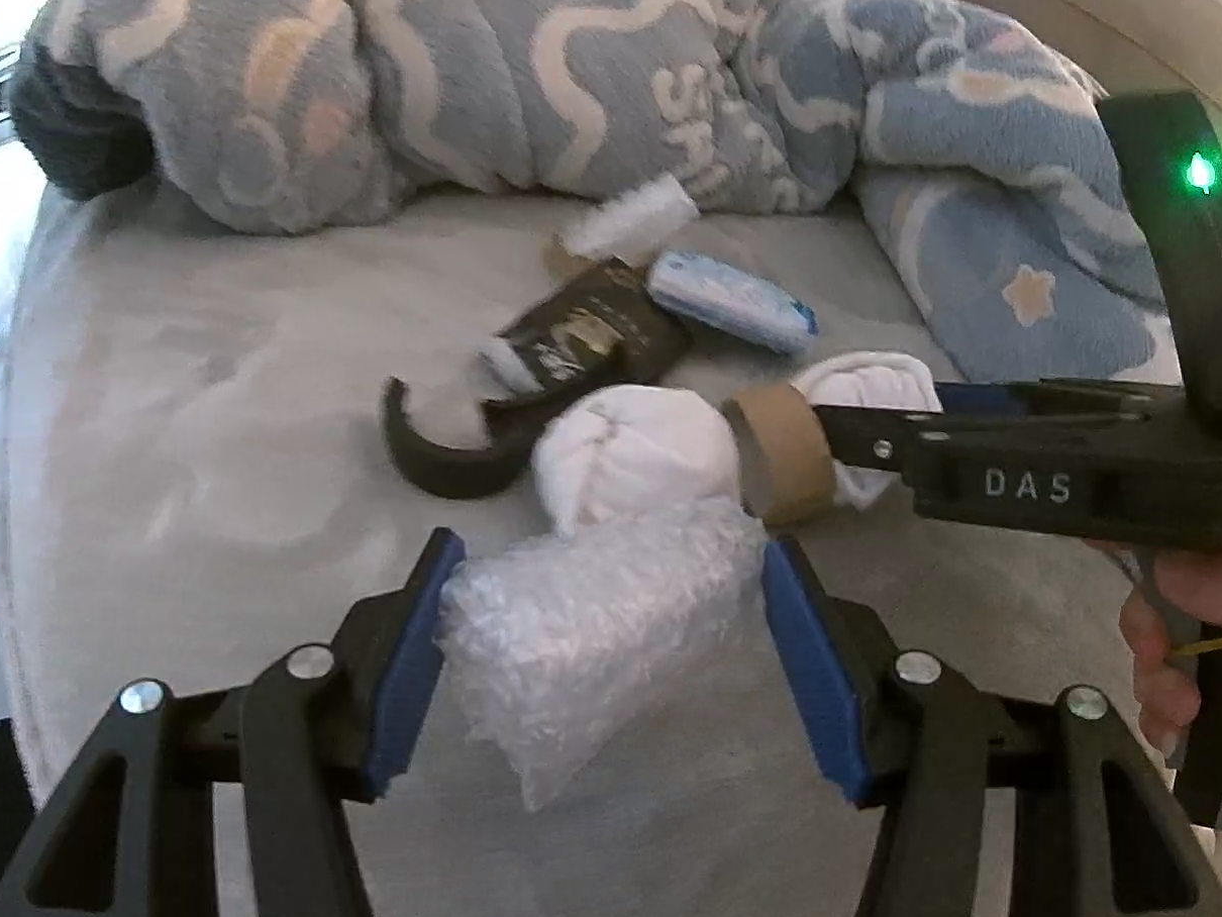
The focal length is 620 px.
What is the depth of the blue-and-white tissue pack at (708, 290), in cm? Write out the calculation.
Real size ≈ 7.5 cm
Endpoints: (649, 267), (817, 335)
Apparent size = √((817 - 649)² + (335 - 267)²) = 181 px
Depth = focal length × real size / apparent size = 620 × 7.5 / 181 = 25.7 cm
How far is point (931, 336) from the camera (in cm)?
32.2
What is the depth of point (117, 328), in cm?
19.8
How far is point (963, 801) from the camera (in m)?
0.047
